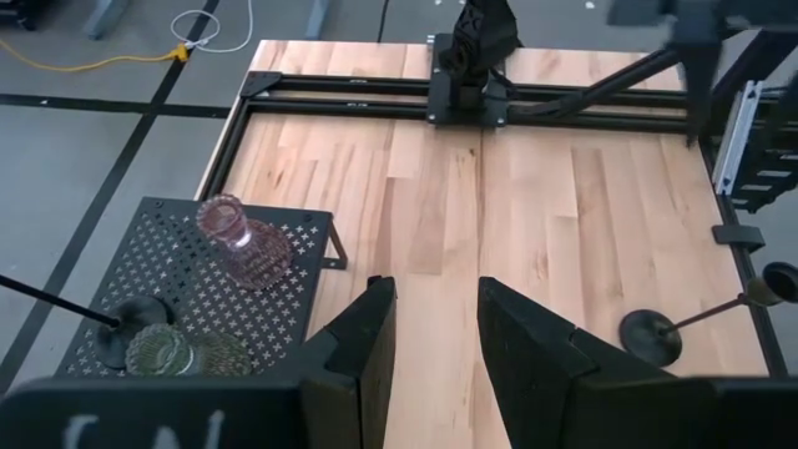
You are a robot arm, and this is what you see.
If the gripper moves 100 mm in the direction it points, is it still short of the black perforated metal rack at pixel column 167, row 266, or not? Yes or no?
yes

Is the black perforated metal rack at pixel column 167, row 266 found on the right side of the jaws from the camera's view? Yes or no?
no

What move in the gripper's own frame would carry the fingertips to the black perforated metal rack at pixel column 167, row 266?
left: 251 mm, down: 121 mm, forward: 274 mm

